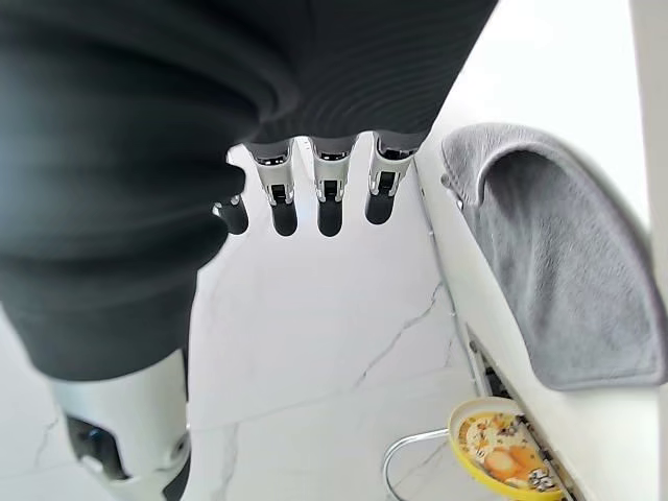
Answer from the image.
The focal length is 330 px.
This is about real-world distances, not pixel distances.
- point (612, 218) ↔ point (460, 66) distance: 200 mm
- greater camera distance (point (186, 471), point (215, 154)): point (186, 471)
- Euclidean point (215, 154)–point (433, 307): 815 mm
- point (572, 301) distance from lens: 286 mm
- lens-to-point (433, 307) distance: 807 mm
